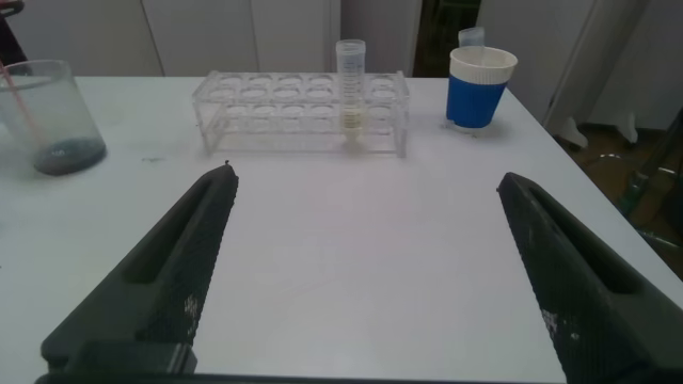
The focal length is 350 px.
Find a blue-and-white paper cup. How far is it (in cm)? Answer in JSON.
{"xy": [489, 69], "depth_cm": 39.3}
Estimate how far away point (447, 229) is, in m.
0.320
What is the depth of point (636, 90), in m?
1.685
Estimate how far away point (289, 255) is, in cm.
29.9
